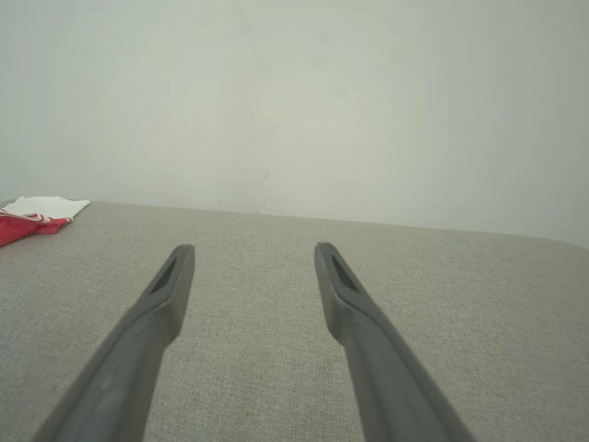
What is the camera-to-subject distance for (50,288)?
0.275 meters

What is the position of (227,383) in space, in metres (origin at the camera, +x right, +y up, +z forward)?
(-0.047, -0.115, 0.209)

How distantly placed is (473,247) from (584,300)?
0.121 metres

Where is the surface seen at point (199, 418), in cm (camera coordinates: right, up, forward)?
(-6.1, -12.8, 18.7)

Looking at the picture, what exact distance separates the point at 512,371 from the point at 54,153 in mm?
966

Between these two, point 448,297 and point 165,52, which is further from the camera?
point 165,52

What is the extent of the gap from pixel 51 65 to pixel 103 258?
1.995ft

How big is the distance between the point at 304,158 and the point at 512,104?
0.388 m

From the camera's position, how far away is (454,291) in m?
0.317

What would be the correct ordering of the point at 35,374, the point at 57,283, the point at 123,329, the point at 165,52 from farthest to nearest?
the point at 165,52 > the point at 57,283 > the point at 35,374 > the point at 123,329

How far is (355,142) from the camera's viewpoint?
625 mm

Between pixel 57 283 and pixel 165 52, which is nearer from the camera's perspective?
pixel 57 283

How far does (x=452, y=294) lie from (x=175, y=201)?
623 millimetres

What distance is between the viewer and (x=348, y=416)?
19.8 centimetres

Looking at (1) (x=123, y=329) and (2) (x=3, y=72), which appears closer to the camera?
(1) (x=123, y=329)

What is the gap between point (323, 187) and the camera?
2.204ft

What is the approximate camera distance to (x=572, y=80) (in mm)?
538

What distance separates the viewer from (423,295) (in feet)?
1.013

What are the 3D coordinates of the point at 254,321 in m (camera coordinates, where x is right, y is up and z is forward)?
(-0.034, -0.087, 0.259)

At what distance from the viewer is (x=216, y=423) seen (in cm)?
18.6

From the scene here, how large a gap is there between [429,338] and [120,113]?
732mm

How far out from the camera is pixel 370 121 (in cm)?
60.5

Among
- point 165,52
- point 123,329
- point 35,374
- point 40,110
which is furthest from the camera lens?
point 40,110
